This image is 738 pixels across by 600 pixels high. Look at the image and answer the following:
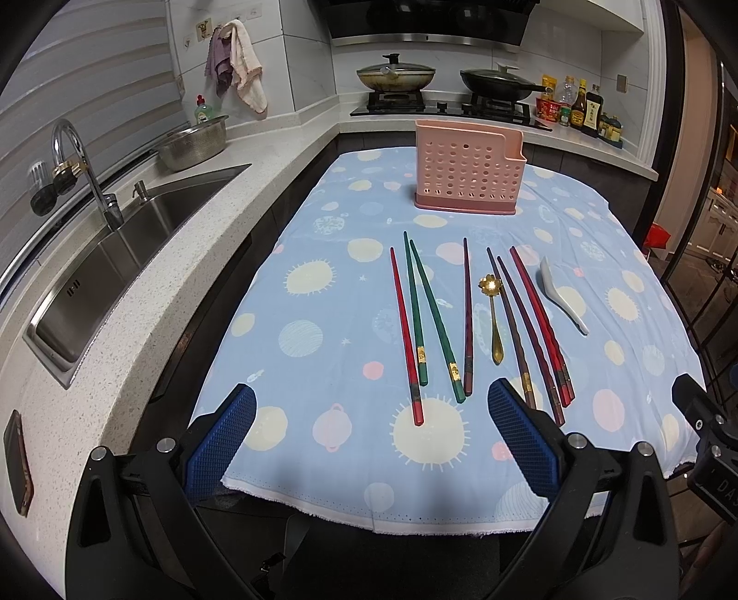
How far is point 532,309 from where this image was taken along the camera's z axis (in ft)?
0.970

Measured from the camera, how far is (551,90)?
36.16 inches

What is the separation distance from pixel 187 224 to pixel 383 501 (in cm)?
45.9

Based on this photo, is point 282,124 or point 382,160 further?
point 282,124

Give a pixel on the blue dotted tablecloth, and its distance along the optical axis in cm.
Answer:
[323,323], 30.5 cm

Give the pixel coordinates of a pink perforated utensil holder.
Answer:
(467, 172)

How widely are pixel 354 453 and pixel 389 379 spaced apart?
76 mm

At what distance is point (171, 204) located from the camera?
0.597 metres

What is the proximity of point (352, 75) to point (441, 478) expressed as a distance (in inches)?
61.54

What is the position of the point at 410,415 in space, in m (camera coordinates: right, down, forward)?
(0.035, 0.099, 0.228)

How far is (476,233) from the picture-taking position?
398 mm

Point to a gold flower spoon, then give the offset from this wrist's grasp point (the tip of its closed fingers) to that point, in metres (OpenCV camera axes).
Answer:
(491, 314), offset (0.137, -0.019, 0.167)

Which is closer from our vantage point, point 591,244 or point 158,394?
point 158,394

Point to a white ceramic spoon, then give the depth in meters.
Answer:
(550, 287), 0.305 meters

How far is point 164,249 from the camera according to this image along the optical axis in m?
0.335

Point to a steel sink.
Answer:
[115,249]

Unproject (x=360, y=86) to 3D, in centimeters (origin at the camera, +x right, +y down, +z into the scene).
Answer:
(-5.0, -107.6, 113.9)

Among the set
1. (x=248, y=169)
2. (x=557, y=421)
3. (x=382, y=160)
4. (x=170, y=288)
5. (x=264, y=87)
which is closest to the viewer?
(x=557, y=421)

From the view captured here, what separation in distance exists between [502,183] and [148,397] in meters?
0.567

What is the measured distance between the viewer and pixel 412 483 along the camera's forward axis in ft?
0.609

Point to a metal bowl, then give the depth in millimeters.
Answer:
(196, 143), 628 millimeters

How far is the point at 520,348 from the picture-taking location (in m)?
0.259

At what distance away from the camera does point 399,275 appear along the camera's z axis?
347 millimetres
